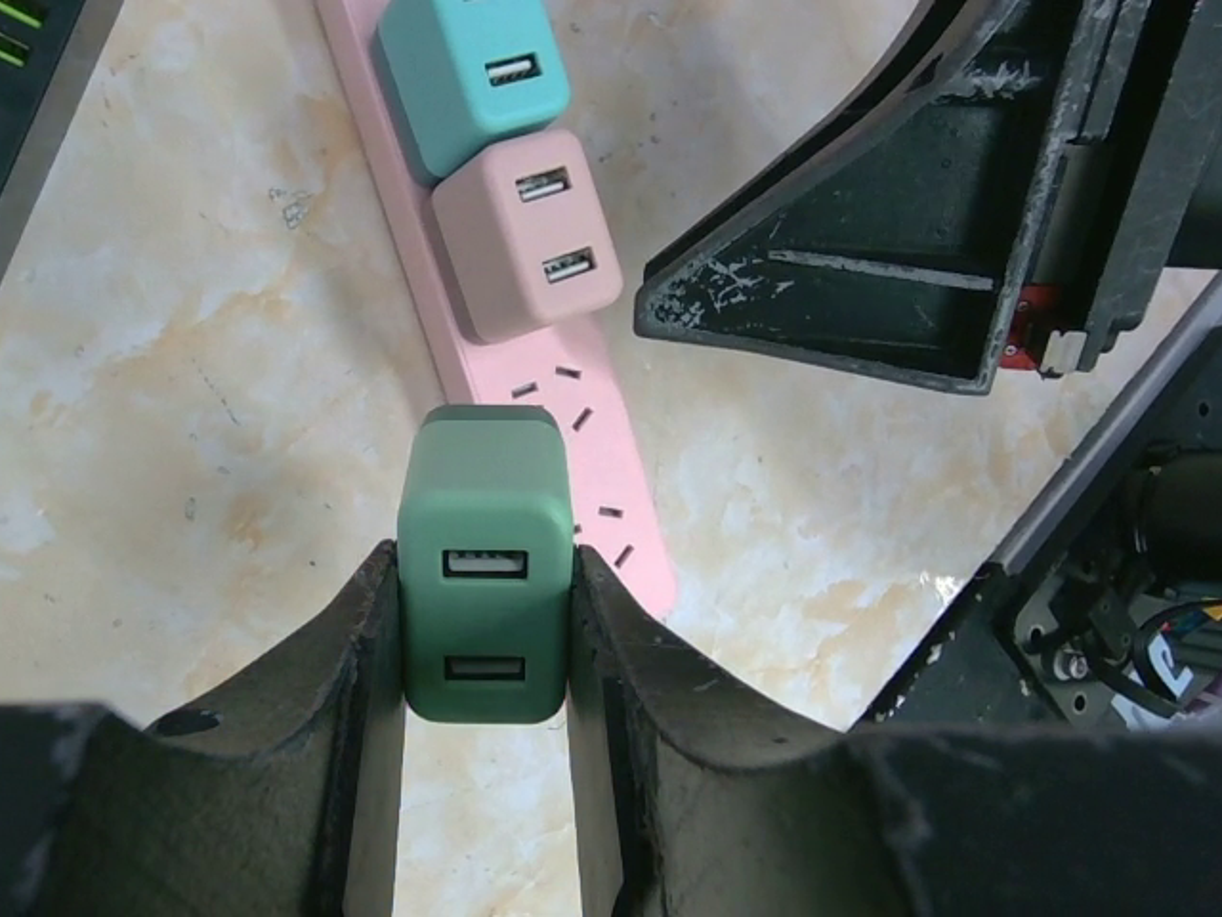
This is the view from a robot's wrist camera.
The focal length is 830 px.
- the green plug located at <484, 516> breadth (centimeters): 2.5
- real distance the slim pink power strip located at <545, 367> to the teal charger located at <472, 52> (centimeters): 8.5
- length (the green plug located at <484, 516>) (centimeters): 5.0
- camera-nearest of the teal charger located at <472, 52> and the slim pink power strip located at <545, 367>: teal charger
